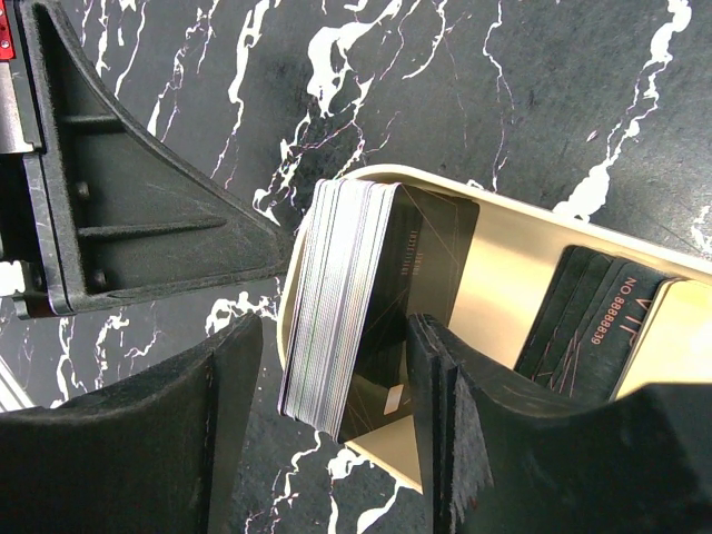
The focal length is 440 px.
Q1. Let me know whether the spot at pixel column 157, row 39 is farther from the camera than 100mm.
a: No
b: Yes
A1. b

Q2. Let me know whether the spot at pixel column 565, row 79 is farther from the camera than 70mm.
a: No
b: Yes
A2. b

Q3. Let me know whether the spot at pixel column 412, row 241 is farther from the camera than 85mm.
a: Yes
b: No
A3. a

